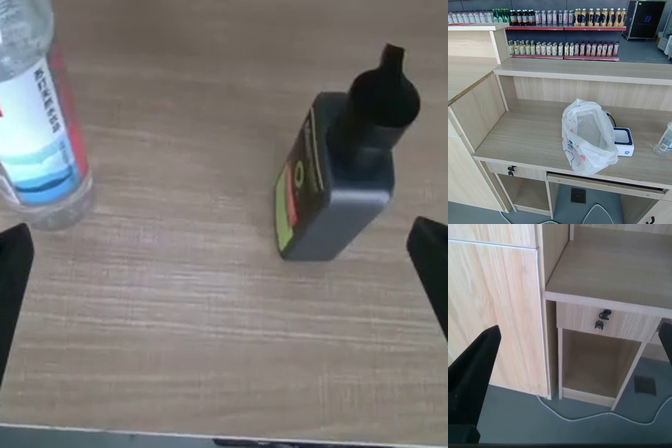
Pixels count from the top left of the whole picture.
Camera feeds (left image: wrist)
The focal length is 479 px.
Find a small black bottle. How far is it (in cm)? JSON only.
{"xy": [336, 184], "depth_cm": 22.5}
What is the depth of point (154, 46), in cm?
37.5
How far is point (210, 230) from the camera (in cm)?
32.5
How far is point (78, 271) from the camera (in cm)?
30.9
